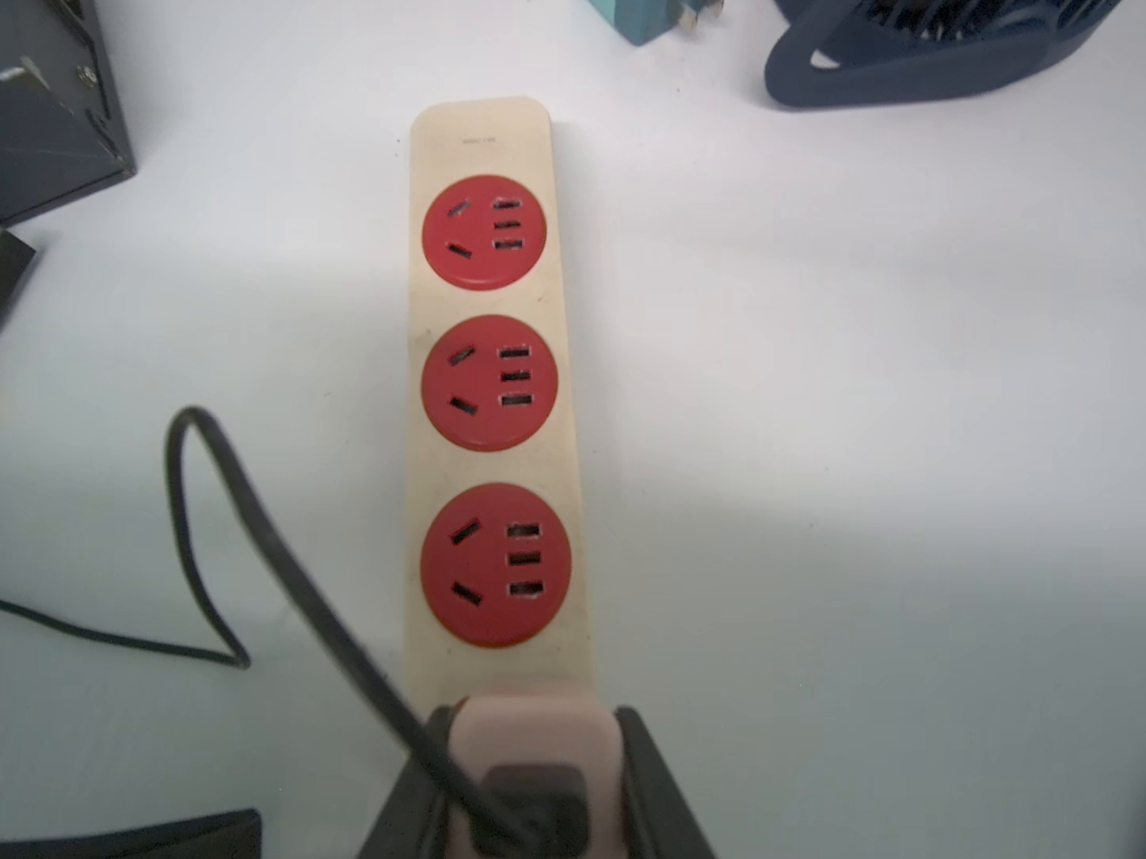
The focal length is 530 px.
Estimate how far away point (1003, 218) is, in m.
0.187
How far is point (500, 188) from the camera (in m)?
0.162
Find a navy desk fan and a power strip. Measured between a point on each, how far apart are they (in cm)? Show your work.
Navy desk fan: at (922, 32), depth ≈ 18.3 cm
Power strip: at (500, 629), depth ≈ 12.5 cm
Gap in the image plane ≈ 22.2 cm
Depth gap = 18.3 - 12.5 = 5.8 cm
Distance = sqrt(gap in the image plane^2 + depth gap^2) = sqrt(22.2^2 + 5.8^2) = 22.9 cm
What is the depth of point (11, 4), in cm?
17.4
